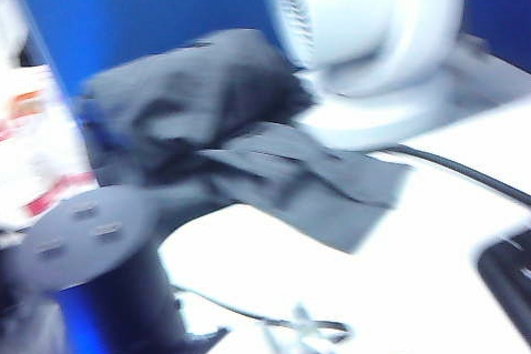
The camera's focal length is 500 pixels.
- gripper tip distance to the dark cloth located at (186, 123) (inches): 15.9
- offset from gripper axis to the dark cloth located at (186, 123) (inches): 1.1 left, then 7.6 down
